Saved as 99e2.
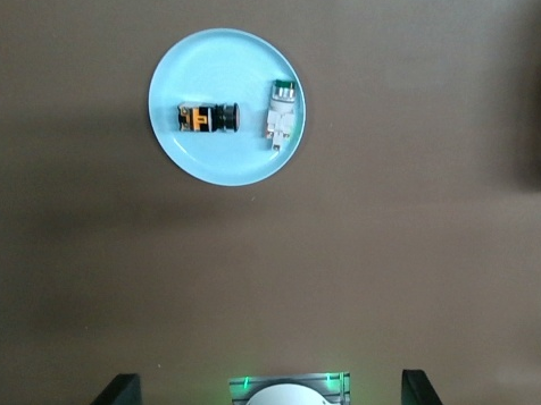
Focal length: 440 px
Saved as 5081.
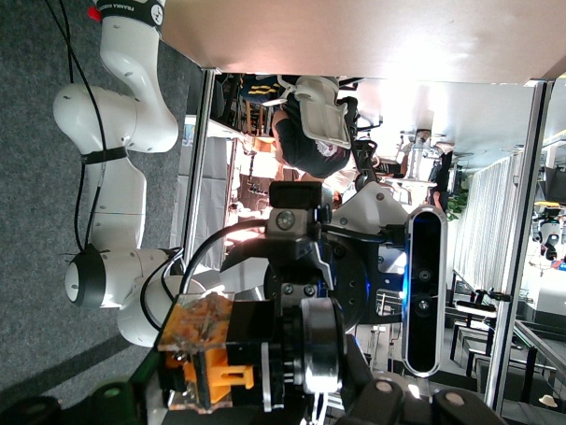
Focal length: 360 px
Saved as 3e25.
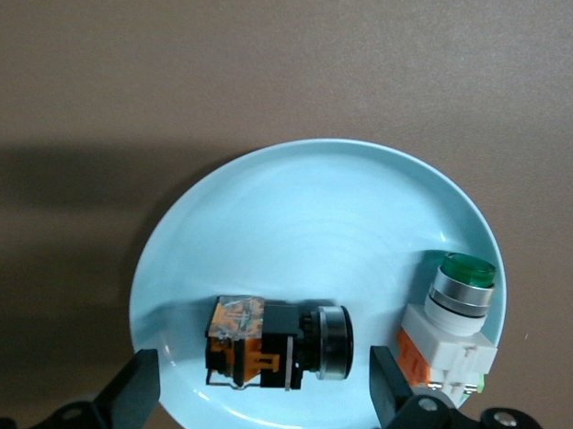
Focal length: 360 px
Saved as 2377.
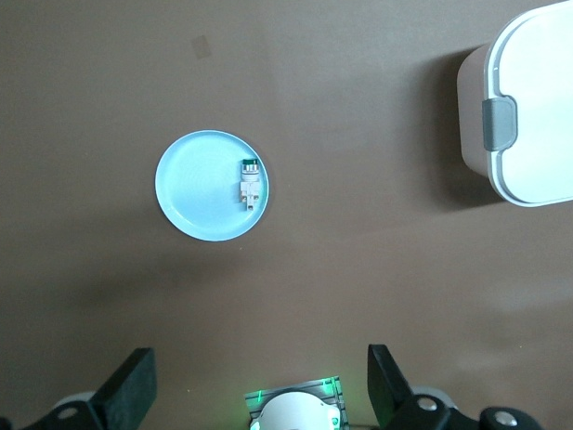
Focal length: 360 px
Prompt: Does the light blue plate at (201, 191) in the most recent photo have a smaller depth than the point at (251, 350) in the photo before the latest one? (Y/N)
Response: N

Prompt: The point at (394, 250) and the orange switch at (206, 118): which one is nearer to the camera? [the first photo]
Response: orange switch at (206, 118)

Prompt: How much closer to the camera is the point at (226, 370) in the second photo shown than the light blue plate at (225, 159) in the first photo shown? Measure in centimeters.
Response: 44.4

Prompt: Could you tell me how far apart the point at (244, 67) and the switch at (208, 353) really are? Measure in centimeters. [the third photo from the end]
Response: 138.8

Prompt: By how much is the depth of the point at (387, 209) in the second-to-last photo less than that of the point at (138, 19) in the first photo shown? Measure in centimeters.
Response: 33.6

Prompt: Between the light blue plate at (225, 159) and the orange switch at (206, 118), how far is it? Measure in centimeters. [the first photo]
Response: 6.8

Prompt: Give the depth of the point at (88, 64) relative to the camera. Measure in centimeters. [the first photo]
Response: 53.3

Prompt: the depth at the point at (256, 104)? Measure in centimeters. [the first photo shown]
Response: 54.0

